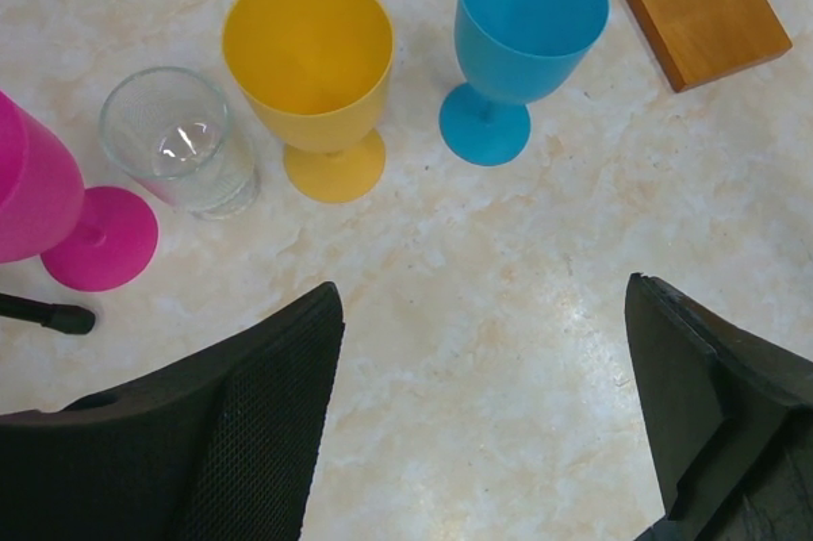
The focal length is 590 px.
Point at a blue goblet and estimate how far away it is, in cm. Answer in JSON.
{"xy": [530, 20], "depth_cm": 38.6}
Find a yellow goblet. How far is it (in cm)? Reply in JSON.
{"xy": [307, 33], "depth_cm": 33.3}
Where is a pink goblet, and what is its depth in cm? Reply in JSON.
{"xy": [2, 206], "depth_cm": 24.6}
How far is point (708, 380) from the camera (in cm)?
9.6
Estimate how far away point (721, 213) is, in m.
0.490
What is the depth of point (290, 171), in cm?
43.6
